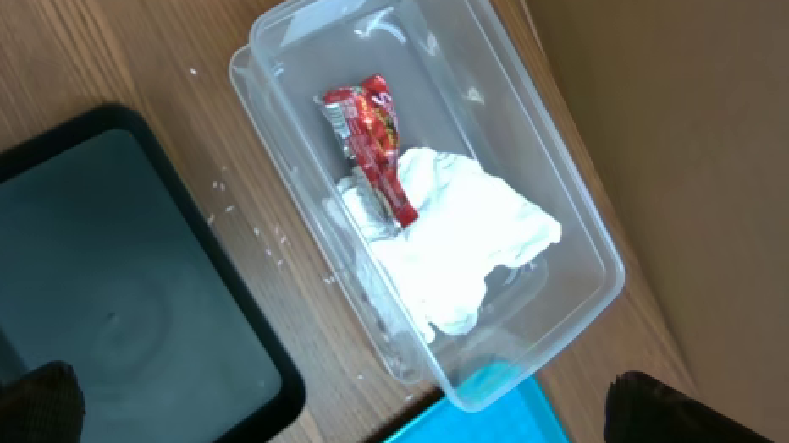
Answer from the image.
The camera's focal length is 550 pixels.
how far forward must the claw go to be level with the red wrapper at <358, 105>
Approximately 38.7 centimetres.

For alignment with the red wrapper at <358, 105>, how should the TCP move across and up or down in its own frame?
0.8 centimetres right, 6.4 centimetres down.

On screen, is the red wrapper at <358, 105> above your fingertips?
Yes.

